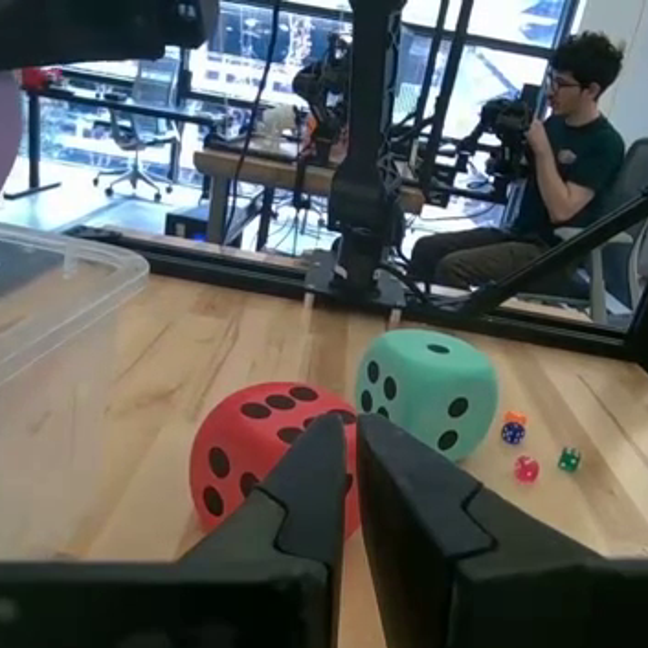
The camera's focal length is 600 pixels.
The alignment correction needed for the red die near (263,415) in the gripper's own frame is 0.031 meters left and 0.091 meters down.
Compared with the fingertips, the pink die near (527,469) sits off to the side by 0.161 meters right.
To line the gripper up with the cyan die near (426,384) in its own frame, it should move 0.076 meters right and 0.117 meters down.
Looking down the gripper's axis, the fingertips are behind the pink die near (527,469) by 0.293 meters.
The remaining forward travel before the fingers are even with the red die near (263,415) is 0.185 meters.
